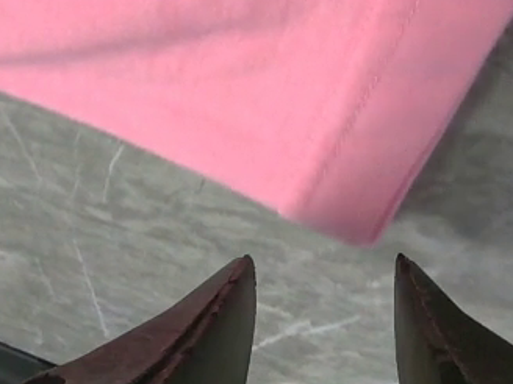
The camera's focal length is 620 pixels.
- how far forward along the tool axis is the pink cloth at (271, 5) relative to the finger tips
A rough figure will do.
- 2 centimeters
